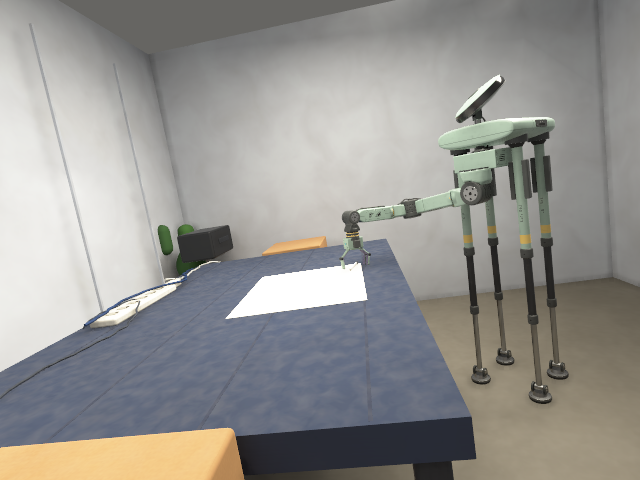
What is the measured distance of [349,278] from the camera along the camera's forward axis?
167.1 cm

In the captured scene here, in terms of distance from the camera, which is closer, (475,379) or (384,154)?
(475,379)

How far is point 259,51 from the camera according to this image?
10.711ft

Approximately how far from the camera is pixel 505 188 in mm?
3237

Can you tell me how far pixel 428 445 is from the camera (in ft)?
2.146

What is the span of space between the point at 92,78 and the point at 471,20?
2.889 metres

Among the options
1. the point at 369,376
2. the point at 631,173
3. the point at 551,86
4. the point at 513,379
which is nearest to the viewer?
the point at 369,376

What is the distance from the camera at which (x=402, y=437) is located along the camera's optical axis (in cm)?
65.7

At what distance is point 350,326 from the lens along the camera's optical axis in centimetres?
112.3

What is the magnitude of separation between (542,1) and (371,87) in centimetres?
146.1

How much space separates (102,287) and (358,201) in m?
2.078

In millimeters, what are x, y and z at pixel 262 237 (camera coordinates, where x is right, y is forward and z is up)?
(-533, 3516, 23)

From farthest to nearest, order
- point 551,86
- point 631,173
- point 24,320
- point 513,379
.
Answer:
point 551,86 > point 631,173 > point 513,379 > point 24,320

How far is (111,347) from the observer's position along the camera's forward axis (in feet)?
4.205

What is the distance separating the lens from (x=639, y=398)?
5.594 ft

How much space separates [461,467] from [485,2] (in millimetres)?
3283

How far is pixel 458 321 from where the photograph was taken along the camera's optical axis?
9.384ft

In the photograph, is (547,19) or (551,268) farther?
(547,19)

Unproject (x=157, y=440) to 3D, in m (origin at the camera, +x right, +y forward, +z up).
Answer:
(-0.277, 0.646, -0.341)

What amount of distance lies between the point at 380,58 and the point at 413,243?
1599mm

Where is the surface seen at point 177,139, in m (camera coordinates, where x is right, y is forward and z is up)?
(-1.297, 3.454, 0.915)

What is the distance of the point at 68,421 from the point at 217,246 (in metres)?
2.234
